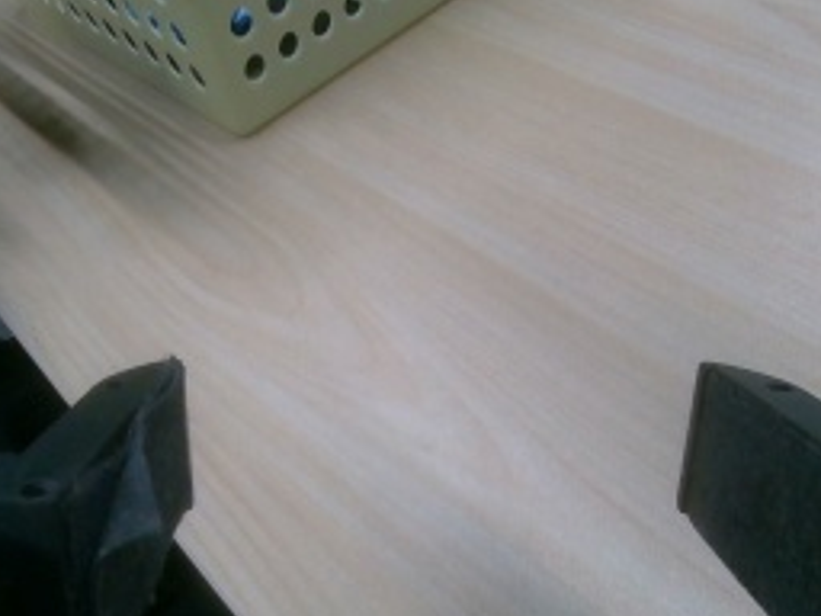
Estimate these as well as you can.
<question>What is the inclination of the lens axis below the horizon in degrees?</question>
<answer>50°</answer>
